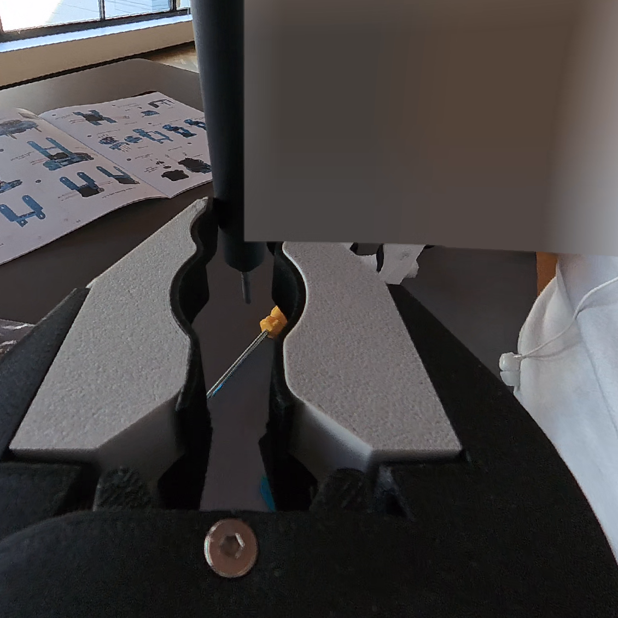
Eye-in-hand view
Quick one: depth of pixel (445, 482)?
2.7 inches.
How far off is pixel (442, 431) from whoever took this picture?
2.9 inches.
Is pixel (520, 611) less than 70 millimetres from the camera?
Yep.
